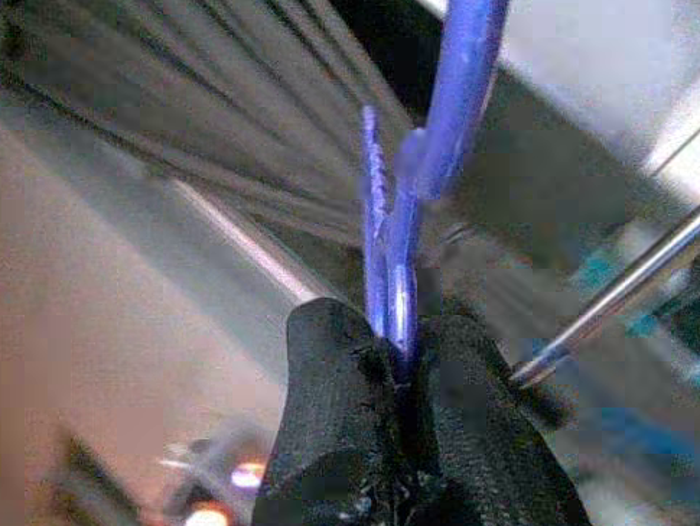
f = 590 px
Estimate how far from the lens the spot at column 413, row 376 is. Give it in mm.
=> ~76mm
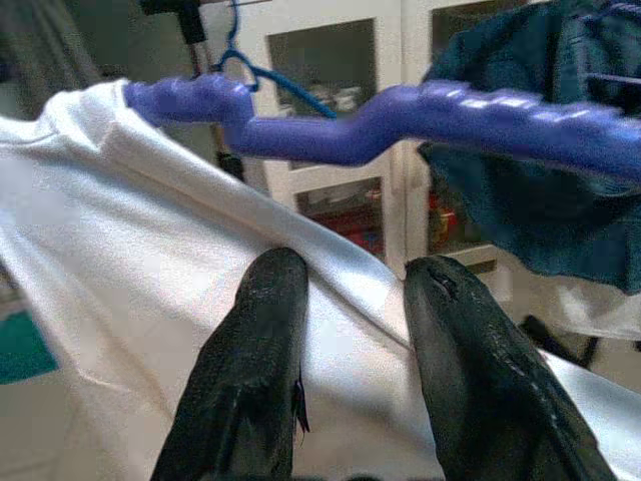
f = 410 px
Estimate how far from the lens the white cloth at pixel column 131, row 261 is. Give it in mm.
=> ~117mm
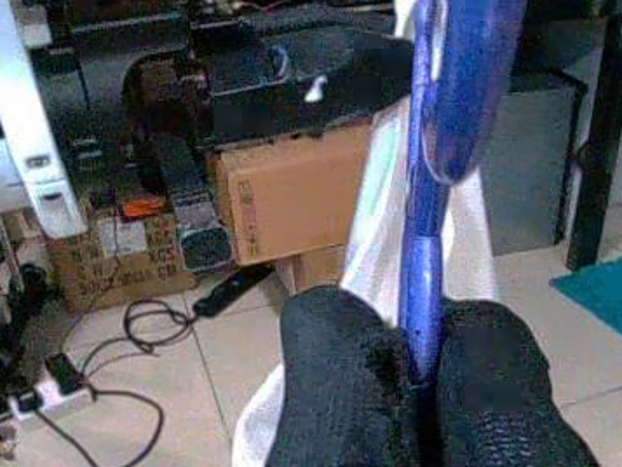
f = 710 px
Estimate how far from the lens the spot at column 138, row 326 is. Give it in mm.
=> ~1504mm
